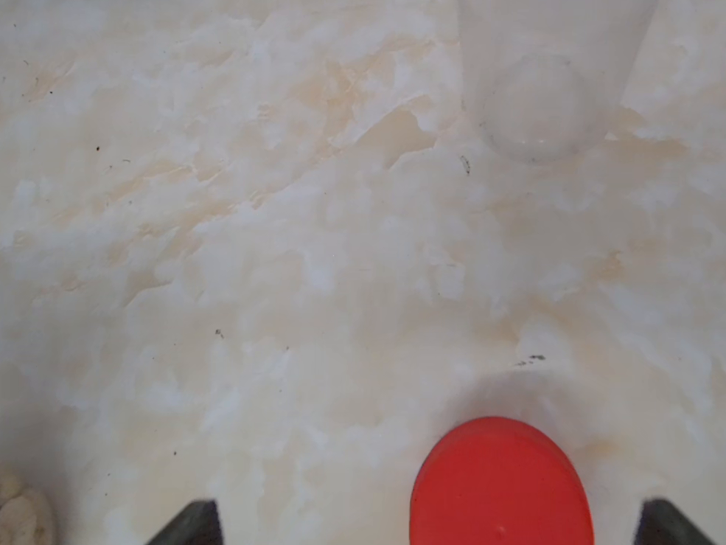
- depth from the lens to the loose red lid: 6.9 in.
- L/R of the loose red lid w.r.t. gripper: Right.
